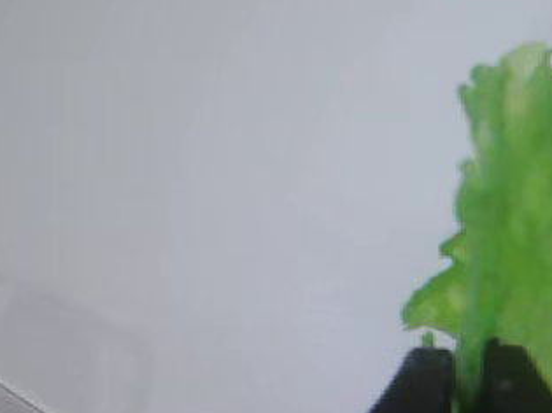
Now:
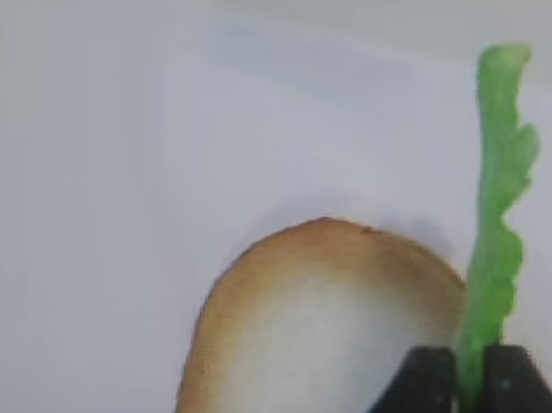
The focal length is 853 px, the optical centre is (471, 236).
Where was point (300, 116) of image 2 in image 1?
out of view
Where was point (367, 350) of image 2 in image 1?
out of view
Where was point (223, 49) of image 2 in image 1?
out of view
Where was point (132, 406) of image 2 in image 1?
out of view
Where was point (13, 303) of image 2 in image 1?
out of view
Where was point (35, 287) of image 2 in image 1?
out of view
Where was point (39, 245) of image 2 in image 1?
out of view
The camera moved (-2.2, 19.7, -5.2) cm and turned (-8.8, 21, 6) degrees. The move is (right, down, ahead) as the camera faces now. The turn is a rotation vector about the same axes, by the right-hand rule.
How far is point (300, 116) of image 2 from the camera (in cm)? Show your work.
In image 1: out of view, so can't triangulate
Depth by eye ≈ 27.4 cm
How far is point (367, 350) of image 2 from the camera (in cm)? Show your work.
In image 1: out of view, so can't triangulate
Depth by eye ≈ 23.7 cm
